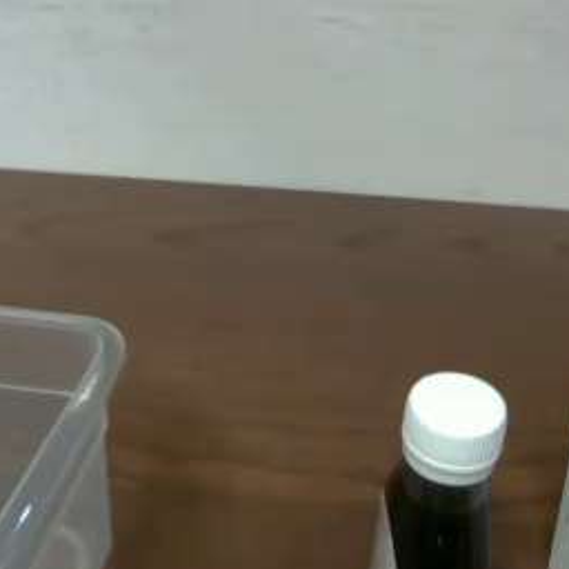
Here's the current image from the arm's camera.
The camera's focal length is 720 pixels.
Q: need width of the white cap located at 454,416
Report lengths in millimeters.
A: I'd say 27 millimeters.
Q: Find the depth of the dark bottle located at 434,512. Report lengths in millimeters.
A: Looks like 211 millimeters.
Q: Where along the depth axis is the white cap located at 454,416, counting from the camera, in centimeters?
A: The depth is 20.4 centimeters.
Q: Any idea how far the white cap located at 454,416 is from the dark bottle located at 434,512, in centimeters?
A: They're about 3.1 centimeters apart.
